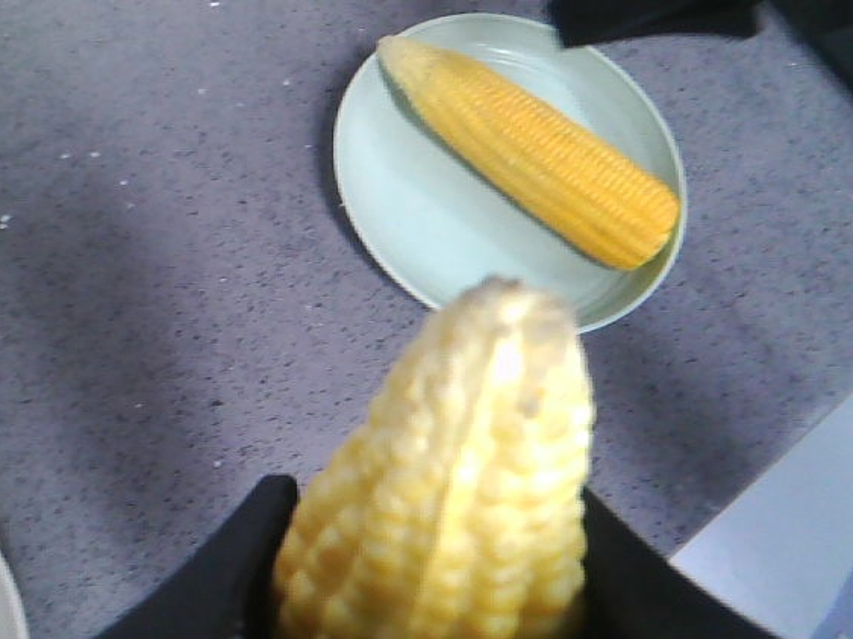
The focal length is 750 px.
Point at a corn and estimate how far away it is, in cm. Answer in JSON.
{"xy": [431, 574], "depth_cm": 8.3}
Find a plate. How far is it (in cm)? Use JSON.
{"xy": [440, 230], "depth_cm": 40.8}
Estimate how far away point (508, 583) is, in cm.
8.5
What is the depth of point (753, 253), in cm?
45.6
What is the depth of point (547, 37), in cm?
45.0
